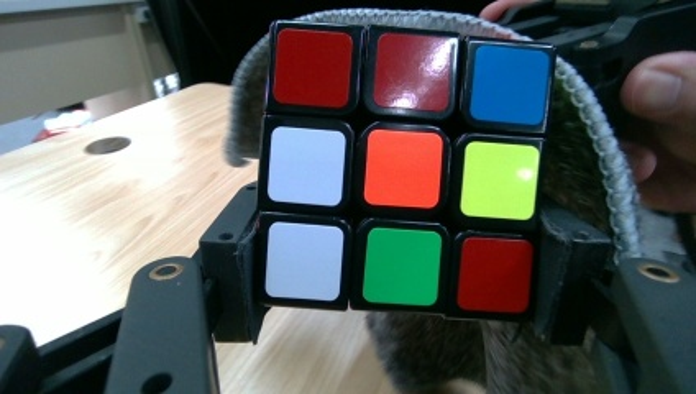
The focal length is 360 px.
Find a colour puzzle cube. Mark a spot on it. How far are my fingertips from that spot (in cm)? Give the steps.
Where the fingertips would meet: pixel (379, 203), depth: about 11.2 cm
Colour puzzle cube: pixel (407, 115), depth: about 7.6 cm
Forward = object depth - fingertip depth = 7.6 - 11.2 = -3.6 cm
Right of the fingertips: about 0.3 cm
Down from the fingertips: about -1.9 cm
Straight-line distance = sqrt(forward^2 + right^2 + down^2) = sqrt((-3.6)^2 + 0.3^2 + (-1.9)^2) = 4.1 cm
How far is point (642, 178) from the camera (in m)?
0.15
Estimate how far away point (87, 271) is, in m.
0.26
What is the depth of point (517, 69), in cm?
7.4
